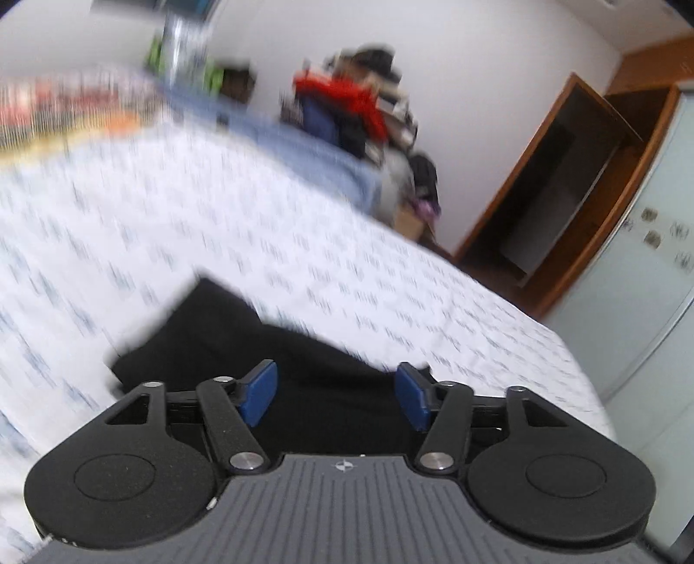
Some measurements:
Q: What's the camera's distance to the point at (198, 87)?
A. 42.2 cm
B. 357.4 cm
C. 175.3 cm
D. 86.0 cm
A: C
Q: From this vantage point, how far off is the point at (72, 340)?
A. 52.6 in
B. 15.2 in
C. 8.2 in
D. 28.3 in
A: C
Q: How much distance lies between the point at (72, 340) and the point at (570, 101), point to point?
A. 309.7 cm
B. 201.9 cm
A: A
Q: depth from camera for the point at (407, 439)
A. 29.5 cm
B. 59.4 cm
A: A
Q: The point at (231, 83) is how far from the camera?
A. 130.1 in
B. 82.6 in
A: B
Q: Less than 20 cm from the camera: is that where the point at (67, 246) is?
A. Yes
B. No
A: B
